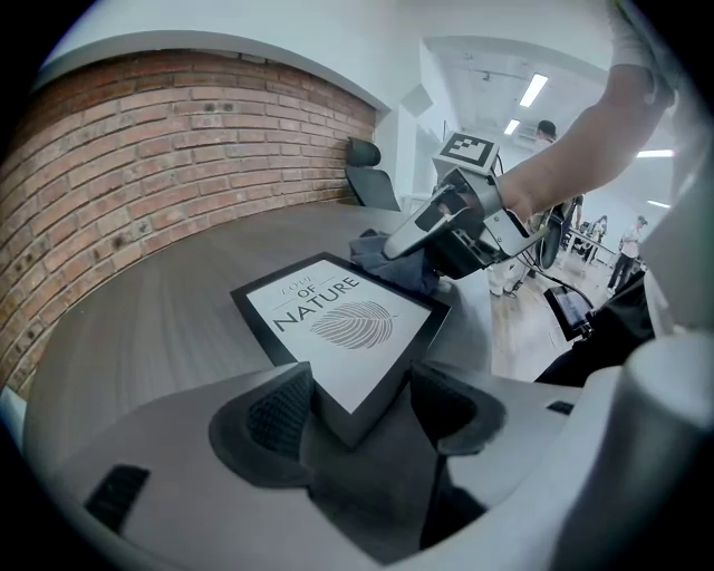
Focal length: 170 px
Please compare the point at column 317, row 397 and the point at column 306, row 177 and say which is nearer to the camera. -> The point at column 317, row 397
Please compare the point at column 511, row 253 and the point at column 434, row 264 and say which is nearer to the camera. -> The point at column 511, row 253
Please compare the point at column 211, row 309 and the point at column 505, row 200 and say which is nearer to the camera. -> The point at column 505, row 200
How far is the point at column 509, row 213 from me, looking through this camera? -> 5.5 in
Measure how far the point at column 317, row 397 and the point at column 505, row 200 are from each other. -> 9.9 in
